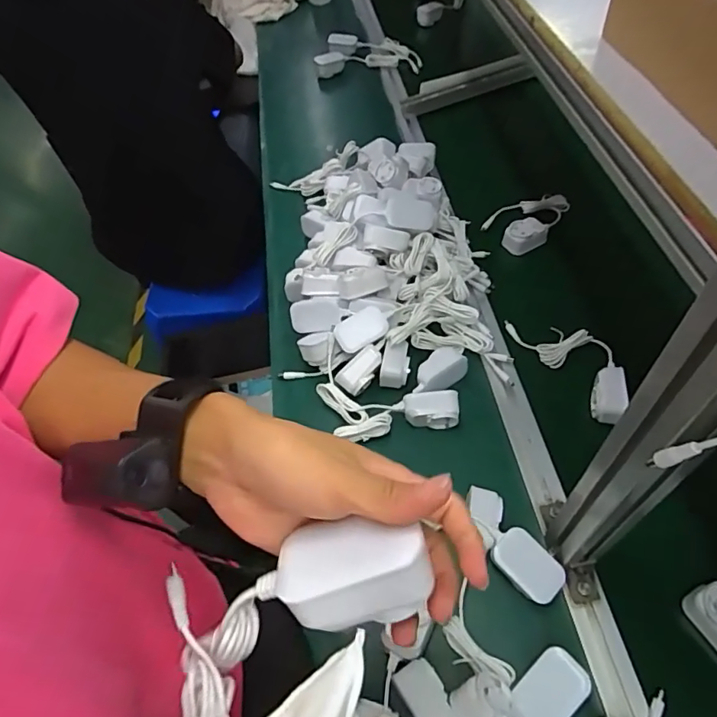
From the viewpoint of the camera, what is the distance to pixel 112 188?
46.75 inches

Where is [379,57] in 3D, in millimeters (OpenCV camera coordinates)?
(50, -705, 1180)

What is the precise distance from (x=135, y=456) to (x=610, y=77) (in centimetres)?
43.5

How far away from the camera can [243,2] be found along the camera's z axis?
1.452 m

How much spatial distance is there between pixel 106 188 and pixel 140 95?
25.4cm

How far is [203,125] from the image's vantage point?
3.562 ft

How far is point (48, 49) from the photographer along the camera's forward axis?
38.45 inches

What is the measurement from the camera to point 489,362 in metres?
0.701

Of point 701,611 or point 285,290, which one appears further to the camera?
point 285,290

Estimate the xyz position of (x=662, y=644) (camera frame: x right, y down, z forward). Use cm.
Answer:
(34.1, 31.9, 57.8)

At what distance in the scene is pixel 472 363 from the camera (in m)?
0.726

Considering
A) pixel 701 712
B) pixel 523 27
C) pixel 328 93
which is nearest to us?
pixel 523 27

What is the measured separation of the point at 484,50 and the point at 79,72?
1013 millimetres

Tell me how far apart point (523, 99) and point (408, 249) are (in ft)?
1.883

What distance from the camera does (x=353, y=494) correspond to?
0.236 metres

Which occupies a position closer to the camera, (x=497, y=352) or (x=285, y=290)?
(x=497, y=352)

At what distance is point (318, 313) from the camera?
707 millimetres

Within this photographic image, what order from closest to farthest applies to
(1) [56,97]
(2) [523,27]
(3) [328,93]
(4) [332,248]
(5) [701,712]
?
1. (2) [523,27]
2. (5) [701,712]
3. (4) [332,248]
4. (1) [56,97]
5. (3) [328,93]

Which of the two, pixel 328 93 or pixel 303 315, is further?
pixel 328 93

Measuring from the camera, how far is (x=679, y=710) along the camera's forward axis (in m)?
0.550

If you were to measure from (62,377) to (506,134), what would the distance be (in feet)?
3.265

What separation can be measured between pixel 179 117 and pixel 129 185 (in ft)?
0.721

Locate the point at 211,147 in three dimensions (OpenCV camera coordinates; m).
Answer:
(-0.316, -0.457, 1.102)
